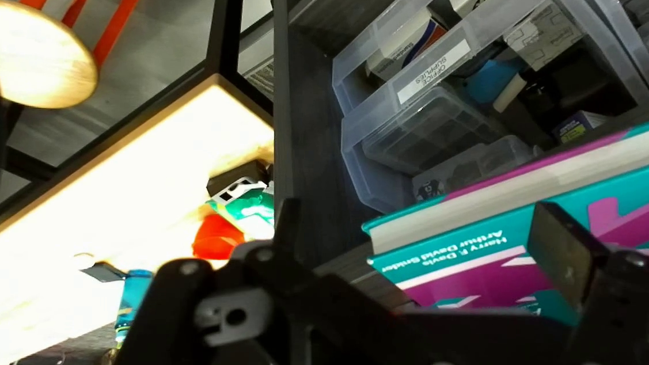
**Need the closer of point x=270, y=235 and point x=260, y=132 to the camera.
(A) point x=260, y=132
(B) point x=270, y=235**
A

**Depth reading at point x=567, y=16?
(A) 38.9 centimetres
(B) 78.0 centimetres
(C) 27.5 centimetres
(D) 55.1 centimetres**
A

**Let me know the depth of point x=630, y=281.
(A) 36.3 centimetres
(B) 19.2 centimetres
(C) 68.8 centimetres
(D) 10.2 centimetres**
D

**I want to know how far point x=68, y=33 is from the camera.
(A) 500.9 centimetres
(B) 229.6 centimetres
(C) 48.2 centimetres
(D) 105.2 centimetres**
D

**How much distance separates the camera from point x=33, y=31?
(A) 70.7 centimetres
(B) 48.1 centimetres
(C) 103.8 centimetres
(D) 152.3 centimetres**
C

